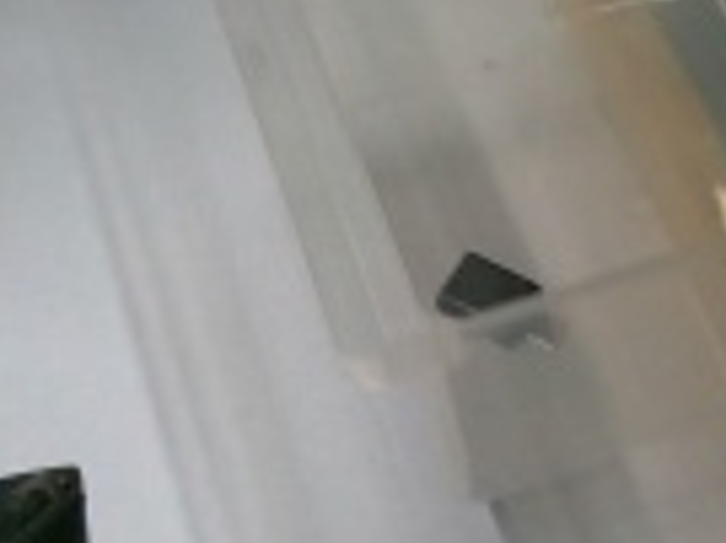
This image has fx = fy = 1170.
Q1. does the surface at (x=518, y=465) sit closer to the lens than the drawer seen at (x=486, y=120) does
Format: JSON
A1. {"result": true}

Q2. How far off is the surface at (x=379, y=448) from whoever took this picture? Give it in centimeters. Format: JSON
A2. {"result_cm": 26.8}

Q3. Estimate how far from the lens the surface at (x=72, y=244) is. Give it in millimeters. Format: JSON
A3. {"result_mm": 302}

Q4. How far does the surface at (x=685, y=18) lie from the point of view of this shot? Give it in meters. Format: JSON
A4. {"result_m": 0.215}

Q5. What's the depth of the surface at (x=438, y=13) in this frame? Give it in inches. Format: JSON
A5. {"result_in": 10.8}

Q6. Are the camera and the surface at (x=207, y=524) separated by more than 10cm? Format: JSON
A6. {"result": true}

